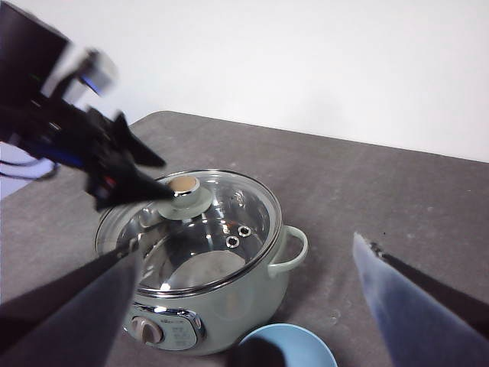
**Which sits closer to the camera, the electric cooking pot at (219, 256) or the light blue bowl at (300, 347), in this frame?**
the light blue bowl

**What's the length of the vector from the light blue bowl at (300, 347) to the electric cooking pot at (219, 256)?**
around 0.190 m

